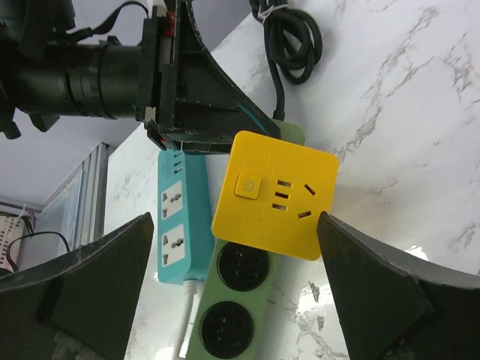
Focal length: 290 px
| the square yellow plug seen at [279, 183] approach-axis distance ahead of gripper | 2 cm |
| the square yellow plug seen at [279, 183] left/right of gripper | Right |
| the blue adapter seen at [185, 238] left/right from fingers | 5 cm to the left |
